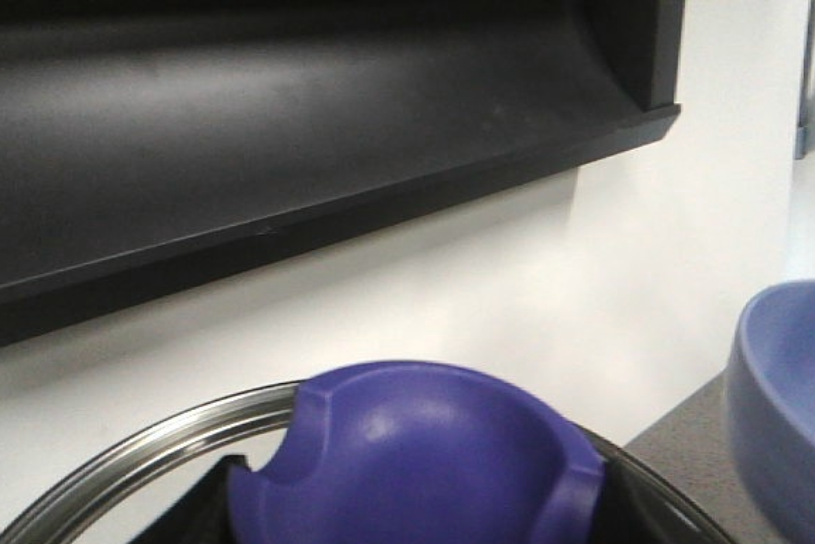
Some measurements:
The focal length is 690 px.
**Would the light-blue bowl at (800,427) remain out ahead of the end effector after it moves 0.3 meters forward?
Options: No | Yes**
No

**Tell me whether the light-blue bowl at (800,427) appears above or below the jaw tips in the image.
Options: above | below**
above

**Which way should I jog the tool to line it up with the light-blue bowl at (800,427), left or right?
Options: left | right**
right

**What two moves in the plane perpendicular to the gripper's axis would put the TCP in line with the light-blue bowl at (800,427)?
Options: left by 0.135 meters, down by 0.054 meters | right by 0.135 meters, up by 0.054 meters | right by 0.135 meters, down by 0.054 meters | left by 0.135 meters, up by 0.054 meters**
right by 0.135 meters, down by 0.054 meters

